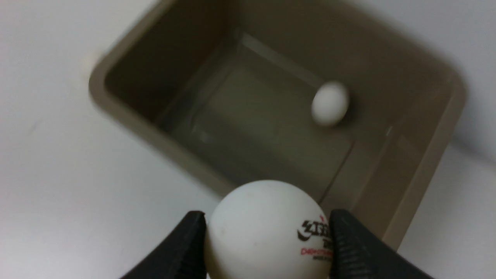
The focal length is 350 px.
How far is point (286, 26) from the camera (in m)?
0.419
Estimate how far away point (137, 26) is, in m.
0.337
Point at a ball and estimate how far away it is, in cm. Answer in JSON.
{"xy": [267, 237], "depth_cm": 9.5}
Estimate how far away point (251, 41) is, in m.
0.454
